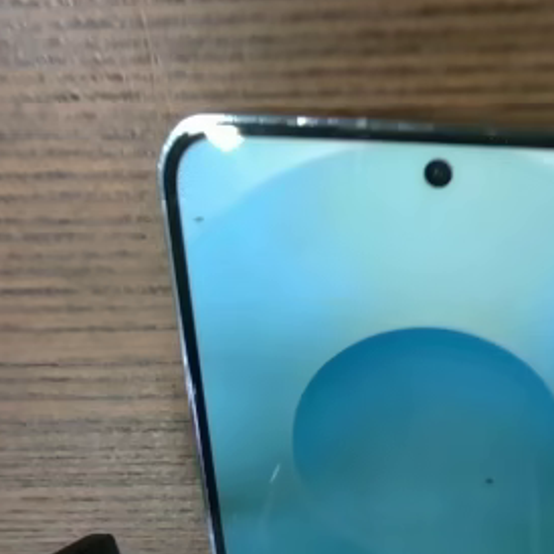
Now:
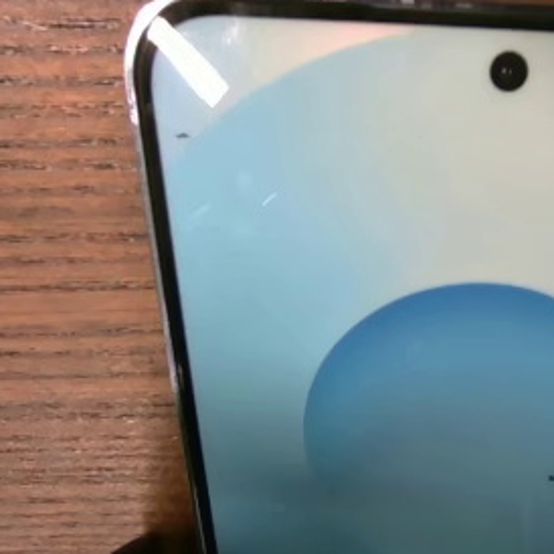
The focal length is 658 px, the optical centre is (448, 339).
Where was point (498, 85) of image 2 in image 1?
[431, 183]
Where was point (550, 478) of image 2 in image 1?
[488, 481]
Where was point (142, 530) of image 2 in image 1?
[161, 525]
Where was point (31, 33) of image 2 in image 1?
[89, 141]
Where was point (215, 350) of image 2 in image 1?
[222, 378]
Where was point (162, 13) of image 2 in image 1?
[184, 133]
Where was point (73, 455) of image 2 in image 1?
[109, 463]
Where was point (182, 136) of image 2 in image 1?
[199, 219]
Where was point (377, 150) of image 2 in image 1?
[342, 230]
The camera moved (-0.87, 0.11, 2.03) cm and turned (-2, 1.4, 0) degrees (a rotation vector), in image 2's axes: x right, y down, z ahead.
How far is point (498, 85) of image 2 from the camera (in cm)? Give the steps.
In image 1: (431, 183)
Lens distortion: small
Corrected for the turn = (431, 183) rotated by (2, -1.4, 0) degrees = (415, 158)
Disparity in x = 415 - 498 = -83 px
Pixels from centre = 415 - 448 = -33 px
Depth = (focal length × move right - pixels from centre × move ahead) / disparity = (658 × (-0.87) - (-33) × 2.03) / (-83) = (-572.46 - (-66.99)) / (-83) = -505.47 / (-83) = 6.1 cm
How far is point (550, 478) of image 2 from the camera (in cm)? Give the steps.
In image 1: (488, 481)
Lens distortion: small
Corrected for the turn = (488, 481) rotated by (2, -1.4, 0) degrees = (472, 457)
Disparity in x = 472 - 550 = -78 px
Pixels from centre = 472 - 448 = 24 px
Depth = (focal length × move right - pixels from centre × move ahead) / disparity = (658 × (-0.87) - 24 × 2.03) / (-78) = (-572.46 - 48.72) / (-78) = -621.18 / (-78) = 8.0 cm
